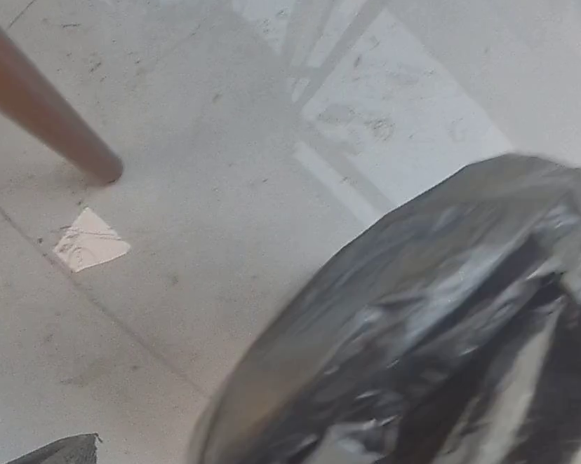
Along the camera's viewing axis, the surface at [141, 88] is 31.5 centimeters out.
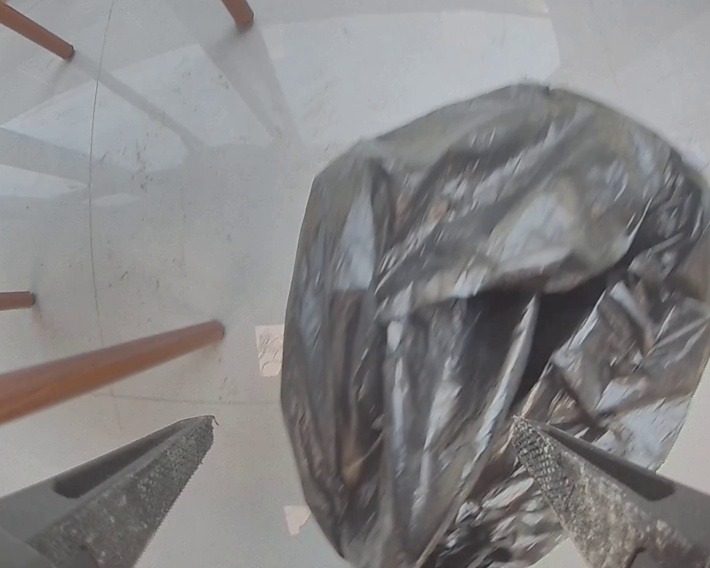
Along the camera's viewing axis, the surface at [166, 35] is 32.8 centimeters out.
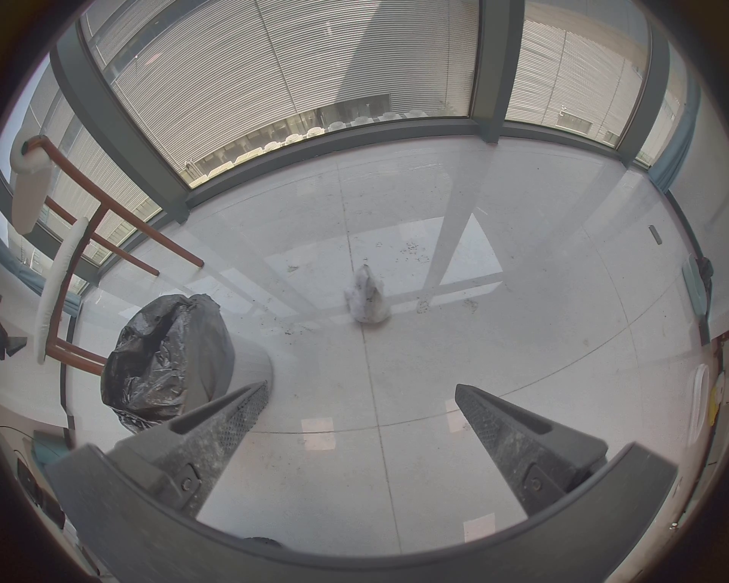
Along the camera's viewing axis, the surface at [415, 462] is 29.3 centimeters out.
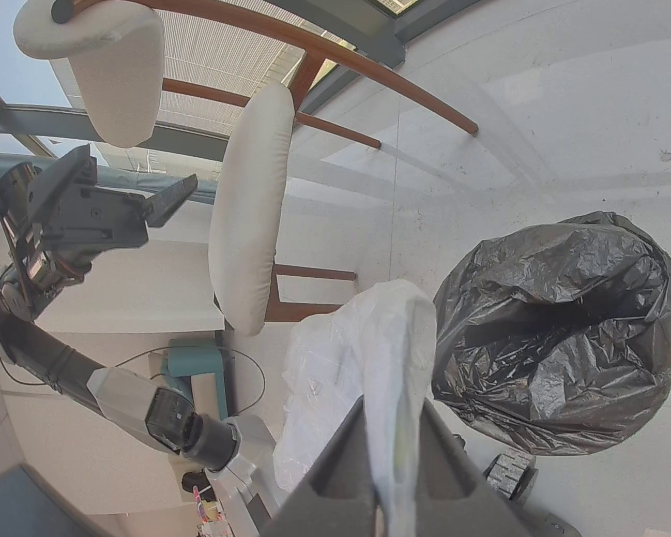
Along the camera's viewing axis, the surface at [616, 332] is 13.5 centimeters out.
